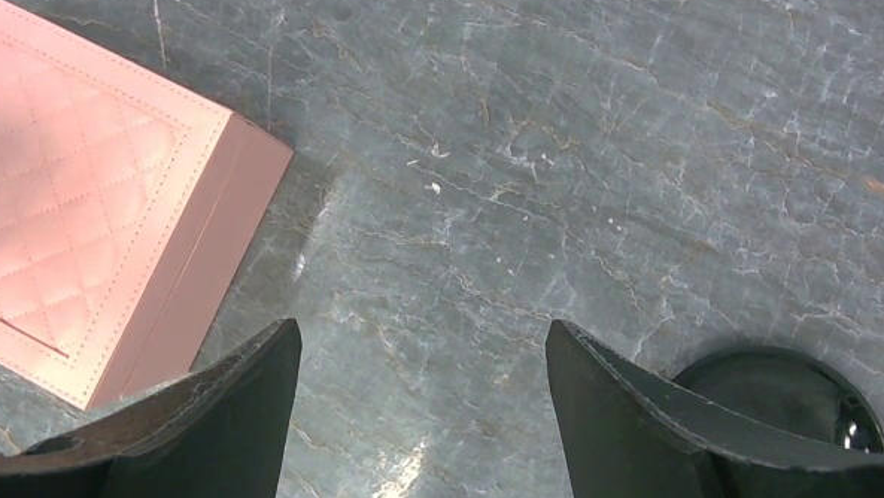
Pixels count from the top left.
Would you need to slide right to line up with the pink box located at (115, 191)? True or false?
false
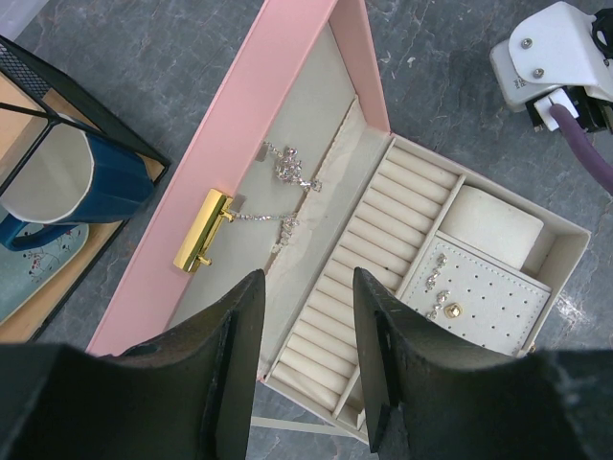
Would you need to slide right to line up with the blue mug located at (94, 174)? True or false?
false
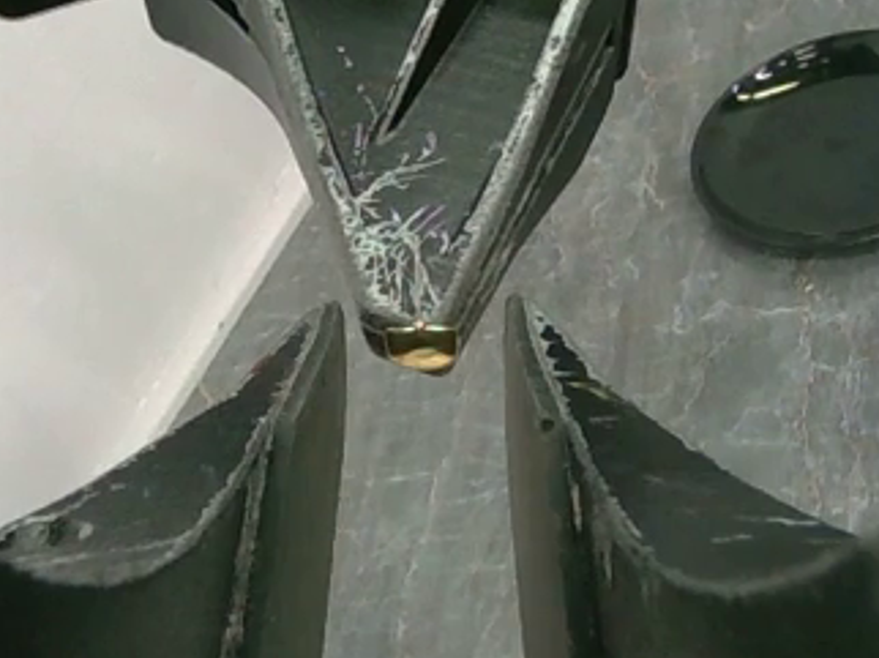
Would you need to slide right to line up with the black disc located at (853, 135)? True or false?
true
